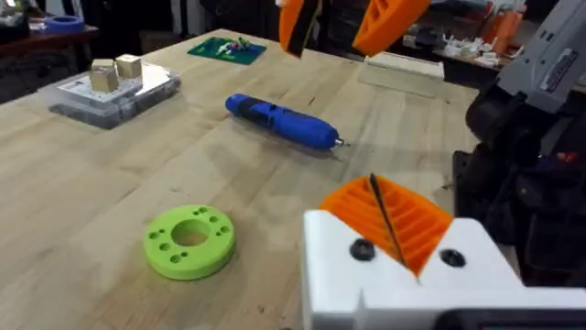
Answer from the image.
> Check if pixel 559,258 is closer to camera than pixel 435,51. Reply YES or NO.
YES
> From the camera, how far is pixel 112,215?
The camera is 371 mm from pixel 112,215.
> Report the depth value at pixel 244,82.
I'd say 721 mm.
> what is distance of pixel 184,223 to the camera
About 350 mm.
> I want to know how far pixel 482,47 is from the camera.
I'd estimate 1601 mm.
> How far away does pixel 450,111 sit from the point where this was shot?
That's 715 mm.
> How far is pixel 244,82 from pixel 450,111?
Around 445 mm.
